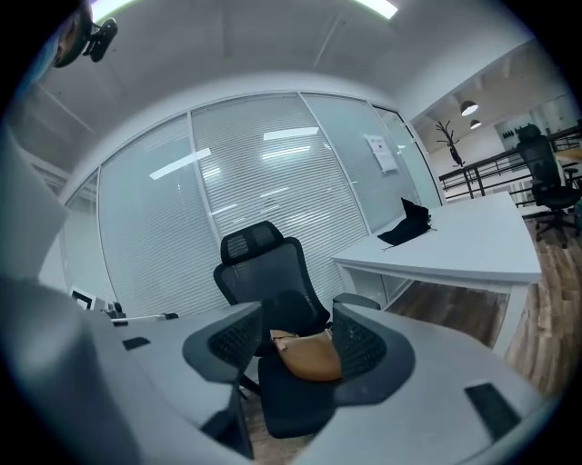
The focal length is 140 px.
| depth to pixel column 298, row 237 (inches) | 37.7 |
| depth to pixel column 301, row 277 (inches) | 31.4 |
| depth to pixel column 305, row 329 (inches) | 27.8 |
| depth to pixel column 415, row 281 (inches) | 48.0 |
